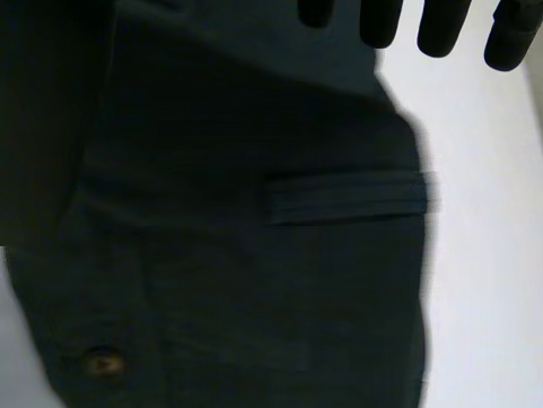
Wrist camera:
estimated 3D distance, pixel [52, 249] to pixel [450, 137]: 0.414 m.
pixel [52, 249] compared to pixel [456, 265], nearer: Pixel [52, 249].
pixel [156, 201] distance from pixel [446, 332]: 0.316 m.
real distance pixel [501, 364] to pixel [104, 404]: 0.385 m.
